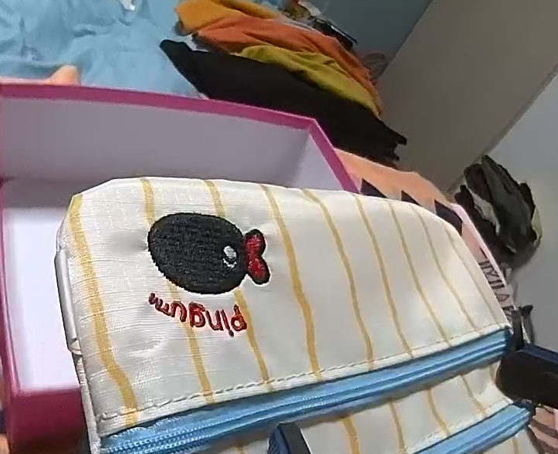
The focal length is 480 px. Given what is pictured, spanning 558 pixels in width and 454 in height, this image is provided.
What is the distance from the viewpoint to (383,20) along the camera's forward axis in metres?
2.369

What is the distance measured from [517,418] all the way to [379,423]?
0.077m

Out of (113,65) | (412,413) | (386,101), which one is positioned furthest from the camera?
(386,101)

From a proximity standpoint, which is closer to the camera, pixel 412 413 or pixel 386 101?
pixel 412 413

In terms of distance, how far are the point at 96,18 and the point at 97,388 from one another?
1.053m

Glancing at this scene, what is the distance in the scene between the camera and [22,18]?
71.2 centimetres

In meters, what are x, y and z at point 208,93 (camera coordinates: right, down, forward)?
(-0.125, -0.256, 0.879)

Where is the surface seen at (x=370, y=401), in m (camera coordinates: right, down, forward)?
(0.029, 0.051, 0.136)

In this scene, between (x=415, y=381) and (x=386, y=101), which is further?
(x=386, y=101)

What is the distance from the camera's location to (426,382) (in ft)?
0.508

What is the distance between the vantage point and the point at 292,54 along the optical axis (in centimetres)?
102.4

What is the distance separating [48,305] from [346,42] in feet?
7.031

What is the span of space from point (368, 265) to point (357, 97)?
0.977 m

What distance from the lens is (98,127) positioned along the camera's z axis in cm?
36.9

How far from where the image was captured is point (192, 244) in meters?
0.122

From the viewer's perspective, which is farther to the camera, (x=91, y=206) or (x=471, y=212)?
(x=471, y=212)

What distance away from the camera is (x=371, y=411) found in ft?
0.446

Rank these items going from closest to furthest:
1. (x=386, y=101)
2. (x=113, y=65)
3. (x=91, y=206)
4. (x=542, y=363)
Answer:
(x=91, y=206) → (x=542, y=363) → (x=113, y=65) → (x=386, y=101)

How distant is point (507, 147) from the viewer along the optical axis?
1857 millimetres

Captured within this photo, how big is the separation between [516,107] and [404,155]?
0.683m

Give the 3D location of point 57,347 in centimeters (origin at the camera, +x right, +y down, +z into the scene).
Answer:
(-15.2, 8.1, 29.5)

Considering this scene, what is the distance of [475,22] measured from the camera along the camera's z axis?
2.036m

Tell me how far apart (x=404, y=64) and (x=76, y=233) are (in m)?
2.618
